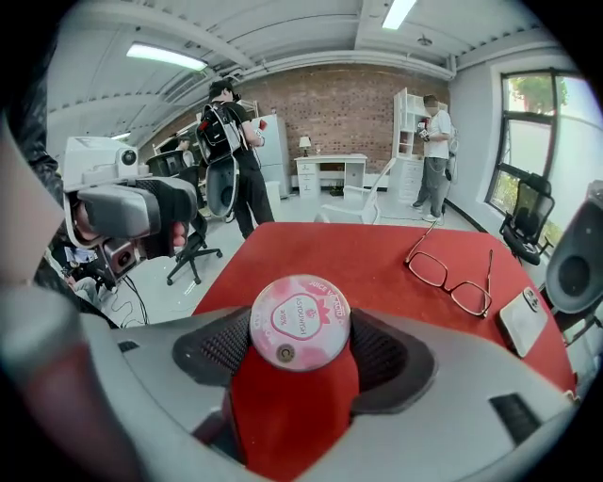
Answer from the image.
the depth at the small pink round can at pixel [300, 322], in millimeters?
It's roughly 82 millimeters from the lens.
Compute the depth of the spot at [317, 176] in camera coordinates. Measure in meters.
2.552 meters, roughly.
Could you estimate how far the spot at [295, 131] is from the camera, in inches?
97.7 inches from the camera.
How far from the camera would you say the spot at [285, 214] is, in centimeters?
It's about 223.0 centimeters away.
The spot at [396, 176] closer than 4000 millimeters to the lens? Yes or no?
Yes
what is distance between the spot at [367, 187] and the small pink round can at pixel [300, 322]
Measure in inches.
My estimate is 130.5 inches.
